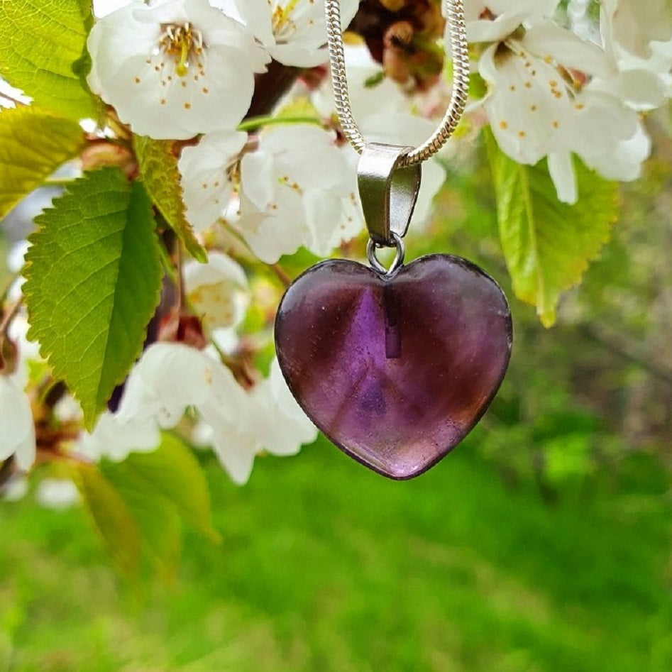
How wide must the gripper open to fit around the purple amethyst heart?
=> 2.1 cm
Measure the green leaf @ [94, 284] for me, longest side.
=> 2.2 cm
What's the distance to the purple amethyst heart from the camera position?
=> 10.6 cm
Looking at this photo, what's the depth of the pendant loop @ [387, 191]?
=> 10.5 cm
